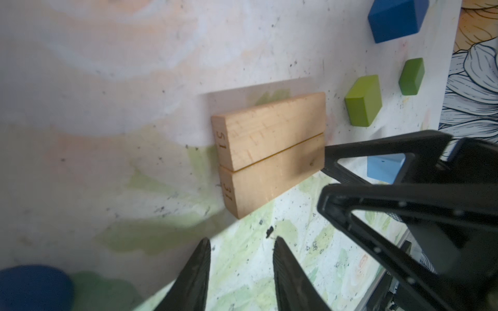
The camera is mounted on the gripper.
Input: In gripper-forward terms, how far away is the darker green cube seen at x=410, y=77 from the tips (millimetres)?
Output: About 160 millimetres along the axis.
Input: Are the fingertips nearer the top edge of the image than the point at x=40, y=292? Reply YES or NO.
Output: YES.
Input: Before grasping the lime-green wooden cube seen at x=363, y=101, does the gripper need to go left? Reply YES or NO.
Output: NO
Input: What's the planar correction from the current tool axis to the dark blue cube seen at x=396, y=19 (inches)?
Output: Go 5.1 inches to the right and 4.5 inches up.
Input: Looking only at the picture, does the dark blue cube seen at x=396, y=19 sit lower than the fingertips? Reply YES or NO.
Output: NO.
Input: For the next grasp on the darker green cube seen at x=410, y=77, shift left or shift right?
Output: Right, judging by the image.
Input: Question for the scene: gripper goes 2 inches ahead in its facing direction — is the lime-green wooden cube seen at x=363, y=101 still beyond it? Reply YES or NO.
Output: YES
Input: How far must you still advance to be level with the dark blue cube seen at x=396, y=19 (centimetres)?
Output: Something like 11.2 centimetres.
